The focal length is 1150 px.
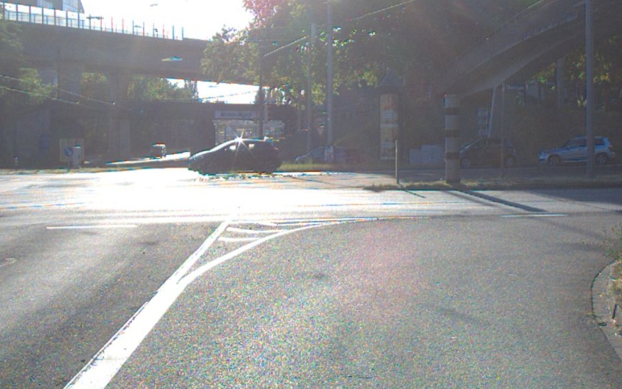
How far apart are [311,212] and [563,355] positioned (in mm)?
14515

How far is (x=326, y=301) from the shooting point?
35.2 ft

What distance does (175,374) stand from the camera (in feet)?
24.5

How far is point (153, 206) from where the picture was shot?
2473cm

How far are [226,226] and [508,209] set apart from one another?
6990 millimetres

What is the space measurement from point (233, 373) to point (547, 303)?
170 inches

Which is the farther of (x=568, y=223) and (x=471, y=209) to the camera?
(x=471, y=209)

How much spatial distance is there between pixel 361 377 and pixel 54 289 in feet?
16.3

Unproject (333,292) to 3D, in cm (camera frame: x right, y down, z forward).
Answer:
(22, 92, 1135)

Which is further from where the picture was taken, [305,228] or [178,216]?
[178,216]

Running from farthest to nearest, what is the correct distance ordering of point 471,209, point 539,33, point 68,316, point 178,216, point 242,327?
point 539,33
point 471,209
point 178,216
point 68,316
point 242,327

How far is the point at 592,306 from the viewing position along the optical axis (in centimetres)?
1070

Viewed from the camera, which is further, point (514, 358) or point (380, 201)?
point (380, 201)

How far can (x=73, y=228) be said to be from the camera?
19.1m

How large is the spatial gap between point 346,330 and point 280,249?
6515 mm

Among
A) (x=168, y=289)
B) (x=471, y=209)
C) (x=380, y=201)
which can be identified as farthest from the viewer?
(x=380, y=201)

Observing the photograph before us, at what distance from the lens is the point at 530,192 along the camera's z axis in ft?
97.8

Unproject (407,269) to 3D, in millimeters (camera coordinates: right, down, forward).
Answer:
(1127, 833, 13372)

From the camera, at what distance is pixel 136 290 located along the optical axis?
37.6ft

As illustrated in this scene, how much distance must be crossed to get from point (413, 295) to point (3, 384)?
4.99 metres

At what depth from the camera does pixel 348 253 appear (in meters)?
15.1

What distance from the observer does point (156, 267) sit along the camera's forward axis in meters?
13.6

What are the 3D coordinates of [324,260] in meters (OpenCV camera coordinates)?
(0.17, 0.78, 14.31)
